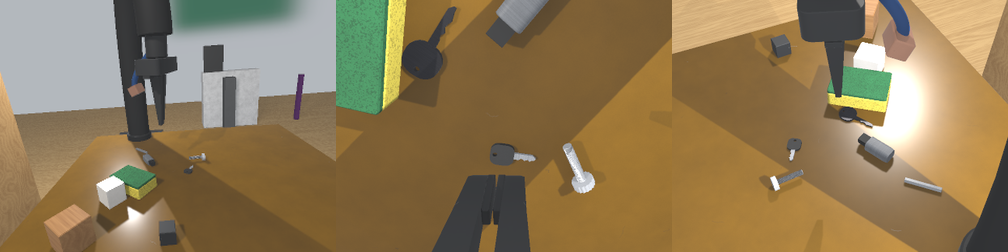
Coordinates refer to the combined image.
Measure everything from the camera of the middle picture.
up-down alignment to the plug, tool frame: Up 50 mm.
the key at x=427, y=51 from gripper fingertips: 131 mm.
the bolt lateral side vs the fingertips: Right.
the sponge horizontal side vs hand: Left.
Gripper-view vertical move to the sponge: Up.
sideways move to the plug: Right 7 mm.
